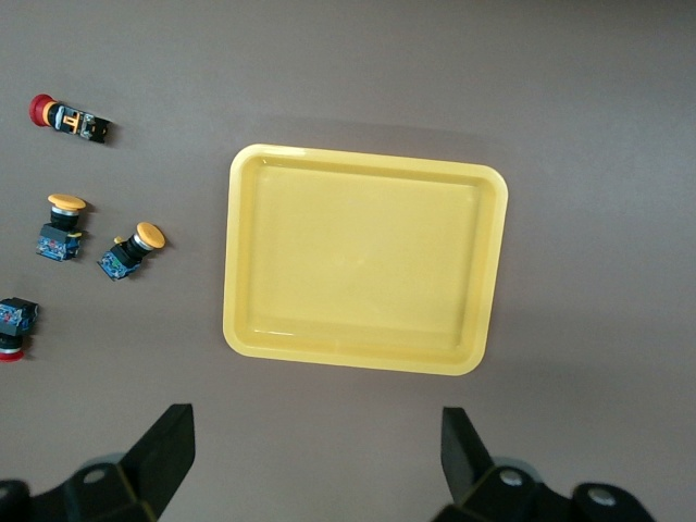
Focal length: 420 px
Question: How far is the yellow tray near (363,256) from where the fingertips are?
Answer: about 386 millimeters

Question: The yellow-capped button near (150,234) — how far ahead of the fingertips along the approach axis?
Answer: about 369 millimeters

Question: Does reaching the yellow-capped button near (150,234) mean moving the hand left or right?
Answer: left

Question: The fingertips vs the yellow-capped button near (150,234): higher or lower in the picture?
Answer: lower

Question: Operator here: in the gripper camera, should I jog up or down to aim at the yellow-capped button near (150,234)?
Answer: up

